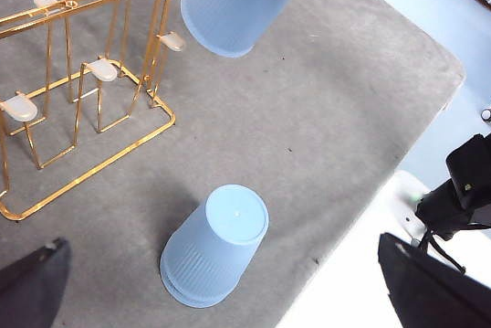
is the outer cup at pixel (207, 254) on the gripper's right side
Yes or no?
no
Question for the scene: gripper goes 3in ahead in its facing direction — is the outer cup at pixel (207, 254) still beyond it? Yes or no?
yes
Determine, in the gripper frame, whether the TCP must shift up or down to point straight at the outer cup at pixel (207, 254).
down
